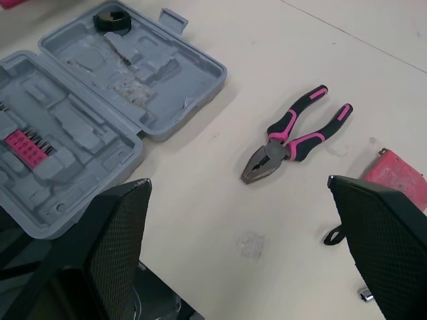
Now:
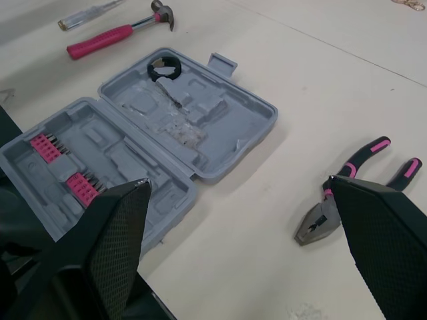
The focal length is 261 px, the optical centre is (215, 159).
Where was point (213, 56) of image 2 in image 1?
[163, 11]
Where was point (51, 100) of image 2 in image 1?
out of view
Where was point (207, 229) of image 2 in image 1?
[154, 183]
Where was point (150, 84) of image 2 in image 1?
[98, 39]
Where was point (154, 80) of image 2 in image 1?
[101, 35]
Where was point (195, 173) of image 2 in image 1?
[141, 130]
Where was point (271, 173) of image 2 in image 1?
[219, 130]
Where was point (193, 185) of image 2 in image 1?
[139, 141]
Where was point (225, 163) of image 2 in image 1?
[172, 120]
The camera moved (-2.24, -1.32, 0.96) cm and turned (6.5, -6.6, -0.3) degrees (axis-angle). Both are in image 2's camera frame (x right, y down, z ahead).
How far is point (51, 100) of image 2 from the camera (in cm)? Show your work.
In image 1: out of view, so can't triangulate
Depth by eye ≈ 35.7 cm
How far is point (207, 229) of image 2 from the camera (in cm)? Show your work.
In image 1: (154, 183)
Lens distortion: small
Without the rotation = (154, 183) rotated by (-6.5, 6.6, 0.3) degrees = (184, 212)
Shift in x = 184 - 207 = -23 px
Pixels from centre = 184 - 215 = -31 px
Depth = (focal length * move right - pixels from centre * move ahead) / shift = (261 * (-2.24) - (-31) * 0.96) / (-23) = (-584.64 - (-29.76)) / (-23) = -554.88 / (-23) = 24.1 cm
